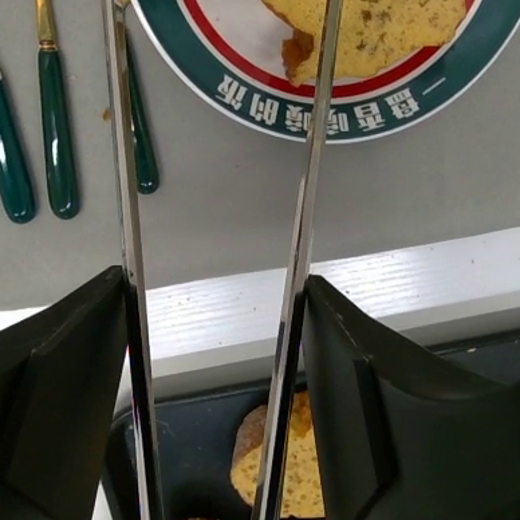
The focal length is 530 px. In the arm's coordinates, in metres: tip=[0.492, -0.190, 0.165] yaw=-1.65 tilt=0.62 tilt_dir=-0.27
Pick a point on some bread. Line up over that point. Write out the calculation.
Bread: pixel (402, 8)
Spot straight below the gripper: (190, 185)
Error right in the picture ~ 0.096 m
Error up in the picture ~ 0.086 m
Picture right, in the arm's axes = (cos(yaw), sin(yaw)) = (cos(-1.65), sin(-1.65)) = (-0.079, -0.997)
Picture up, in the arm's axes = (-sin(yaw), cos(yaw)) = (0.997, -0.079)
Move = error right * picture right + error up * picture up = 0.096 * (-0.079, -0.997) + 0.086 * (0.997, -0.079) = (0.078, -0.103) m
New position = tip + move = (0.492, -0.190) + (0.078, -0.103) = (0.570, -0.293) m
Length of the move = sqrt(0.078**2 + (-0.103)**2) = 0.129 m
Lined up before the move (within 0.02 m)? 0.129 >= 0.02, so no
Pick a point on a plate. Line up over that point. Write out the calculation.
Plate: pixel (209, 23)
Spot straight below the gripper: (190, 185)
Error right in the picture ~ 0.010 m
Error up in the picture ~ 0.079 m
Picture right, in the arm's axes = (cos(yaw), sin(yaw)) = (cos(-1.65), sin(-1.65)) = (-0.079, -0.997)
Picture up, in the arm's axes = (-sin(yaw), cos(yaw)) = (0.997, -0.079)
Move = error right * picture right + error up * picture up = 0.010 * (-0.079, -0.997) + 0.079 * (0.997, -0.079) = (0.078, -0.016) m
New position = tip + move = (0.492, -0.190) + (0.078, -0.016) = (0.570, -0.206) m
Length of the move = sqrt(0.078**2 + (-0.016)**2) = 0.080 m
Lined up before the move (within 0.02 m)? 0.080 >= 0.02, so no
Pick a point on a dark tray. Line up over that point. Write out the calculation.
Dark tray: pixel (197, 424)
Spot straight below the gripper: (190, 185)
Error right in the picture ~ 0.004 m
Error up in the picture ~ -0.159 m
Picture right, in the arm's axes = (cos(yaw), sin(yaw)) = (cos(-1.65), sin(-1.65)) = (-0.079, -0.997)
Picture up, in the arm's axes = (-sin(yaw), cos(yaw)) = (0.997, -0.079)
Move = error right * picture right + error up * picture up = 0.004 * (-0.079, -0.997) + (-0.159) * (0.997, -0.079) = (-0.159, 0.009) m
New position = tip + move = (0.492, -0.190) + (-0.159, 0.009) = (0.333, -0.181) m
Length of the move = sqrt((-0.159)**2 + 0.009**2) = 0.159 m
Lined up before the move (within 0.02 m)? 0.159 >= 0.02, so no
